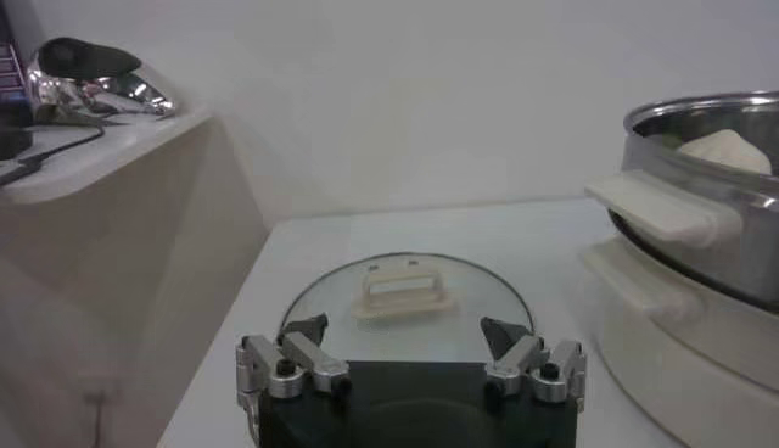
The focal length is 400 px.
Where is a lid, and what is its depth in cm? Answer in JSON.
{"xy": [404, 302], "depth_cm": 42.5}
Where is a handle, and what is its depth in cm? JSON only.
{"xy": [683, 218], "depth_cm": 22.5}
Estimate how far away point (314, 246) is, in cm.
62.3
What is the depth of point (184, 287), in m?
0.798
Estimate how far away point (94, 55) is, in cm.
54.4
